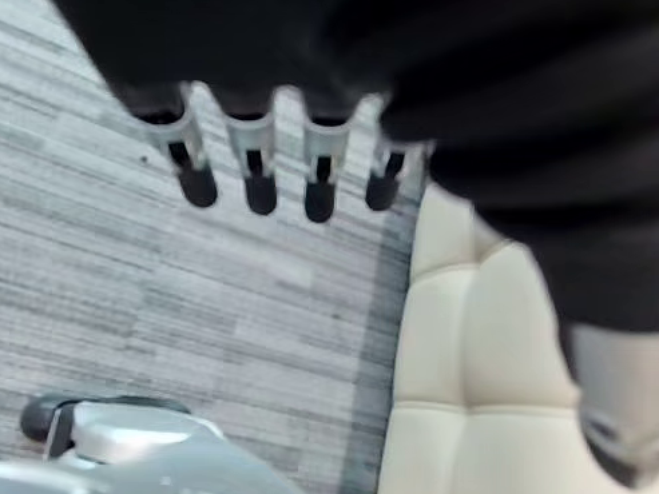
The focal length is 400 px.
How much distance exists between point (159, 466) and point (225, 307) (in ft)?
1.35

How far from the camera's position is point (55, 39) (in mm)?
602

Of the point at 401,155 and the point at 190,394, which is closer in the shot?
the point at 401,155

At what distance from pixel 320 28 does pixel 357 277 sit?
61.4 centimetres

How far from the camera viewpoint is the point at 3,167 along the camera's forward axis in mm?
519

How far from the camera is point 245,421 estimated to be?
532 mm

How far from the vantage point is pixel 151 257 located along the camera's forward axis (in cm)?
55.3

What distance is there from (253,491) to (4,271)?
489 millimetres

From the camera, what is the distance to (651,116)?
66 mm

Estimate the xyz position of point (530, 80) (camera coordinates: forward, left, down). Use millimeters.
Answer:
(68, -32, -26)

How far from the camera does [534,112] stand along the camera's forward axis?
0.232ft

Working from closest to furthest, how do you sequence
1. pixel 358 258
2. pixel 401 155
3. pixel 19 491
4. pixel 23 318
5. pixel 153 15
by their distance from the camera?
pixel 153 15 < pixel 19 491 < pixel 401 155 < pixel 23 318 < pixel 358 258

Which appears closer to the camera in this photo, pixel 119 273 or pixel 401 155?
pixel 401 155

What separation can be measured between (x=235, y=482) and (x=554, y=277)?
14.8cm

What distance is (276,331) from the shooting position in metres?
0.59

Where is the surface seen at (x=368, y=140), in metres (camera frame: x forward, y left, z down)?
(0.763, -0.069, -0.191)

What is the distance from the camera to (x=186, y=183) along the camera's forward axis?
17.1 cm

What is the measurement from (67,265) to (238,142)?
45.6cm

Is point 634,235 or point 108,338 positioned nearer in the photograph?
point 634,235

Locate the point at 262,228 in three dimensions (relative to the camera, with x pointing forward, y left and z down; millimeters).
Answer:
(633, 106, -27)

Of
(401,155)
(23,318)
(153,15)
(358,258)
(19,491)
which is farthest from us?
(358,258)

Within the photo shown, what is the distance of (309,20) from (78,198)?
0.58 meters

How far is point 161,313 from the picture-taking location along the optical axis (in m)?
0.53
